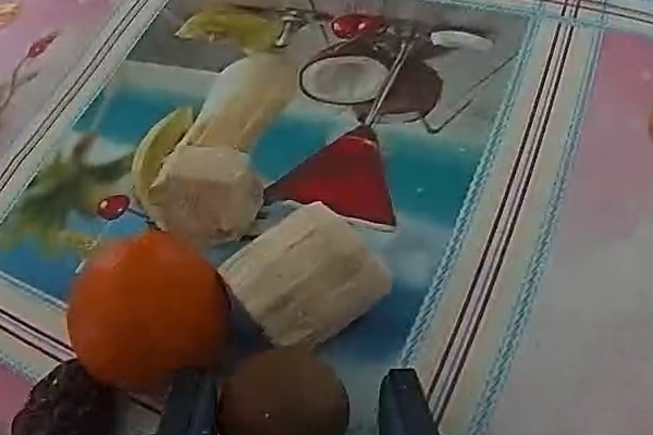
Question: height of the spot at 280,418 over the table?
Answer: approximately 0.02m

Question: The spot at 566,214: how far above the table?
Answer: approximately 0.00m

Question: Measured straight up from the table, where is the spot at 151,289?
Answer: approximately 0.03m

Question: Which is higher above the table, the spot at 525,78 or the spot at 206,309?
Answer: the spot at 206,309

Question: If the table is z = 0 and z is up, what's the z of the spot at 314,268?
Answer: approximately 0.02m

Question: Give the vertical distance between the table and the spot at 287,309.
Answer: approximately 0.02m

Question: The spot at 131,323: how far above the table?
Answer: approximately 0.03m

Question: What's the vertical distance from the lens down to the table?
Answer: approximately 0.13m

